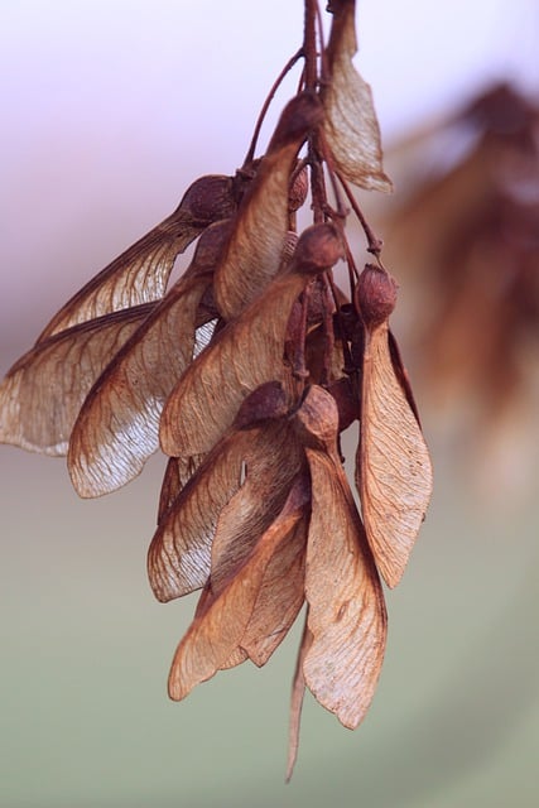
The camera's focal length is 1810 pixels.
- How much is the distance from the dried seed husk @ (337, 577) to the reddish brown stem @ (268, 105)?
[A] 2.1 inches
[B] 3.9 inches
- [A] 2.1 inches
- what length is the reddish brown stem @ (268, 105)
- 0.5 inches
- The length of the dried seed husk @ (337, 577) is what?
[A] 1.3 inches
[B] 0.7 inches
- [A] 1.3 inches
